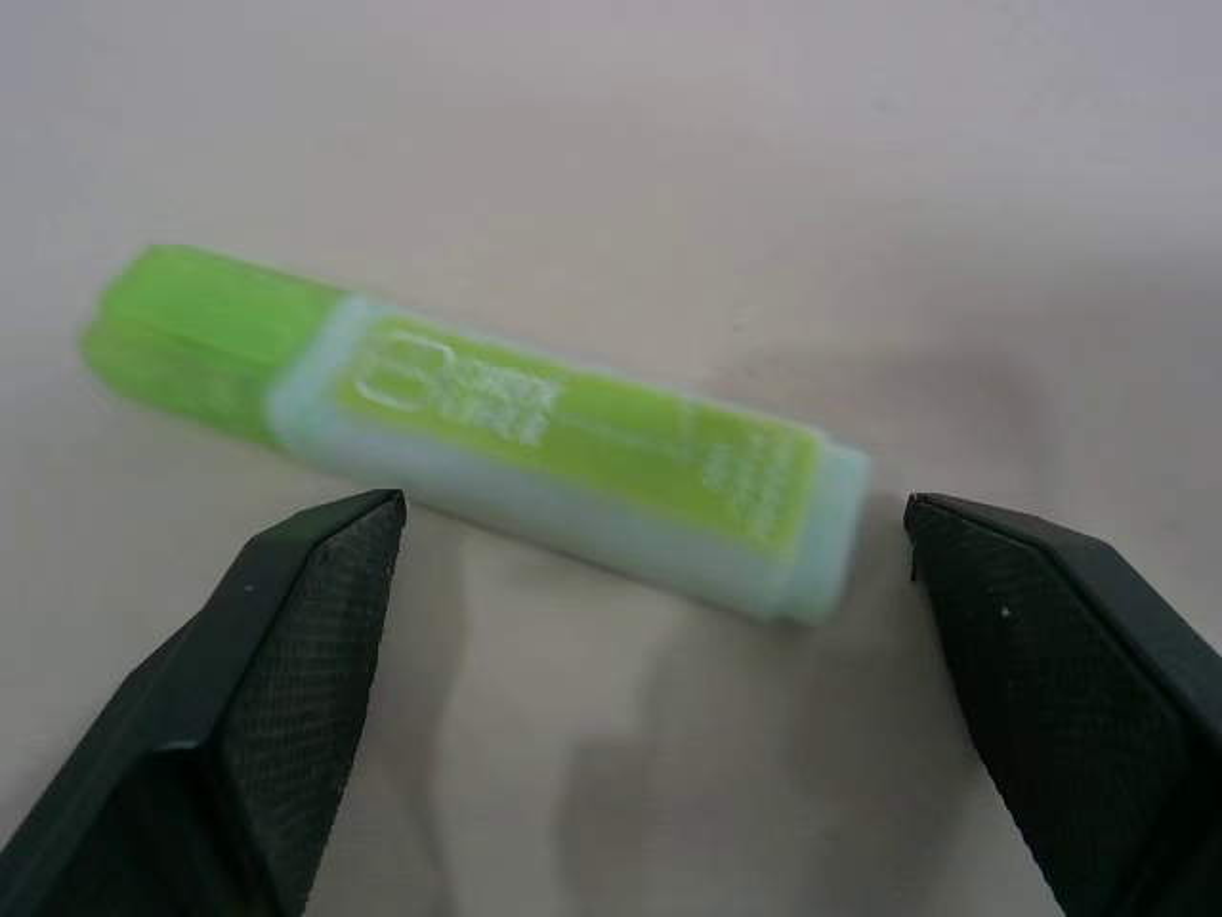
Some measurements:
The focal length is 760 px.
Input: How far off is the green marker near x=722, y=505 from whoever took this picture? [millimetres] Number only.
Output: 90
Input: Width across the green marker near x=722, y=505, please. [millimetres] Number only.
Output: 24
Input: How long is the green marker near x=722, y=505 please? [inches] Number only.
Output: 4.3
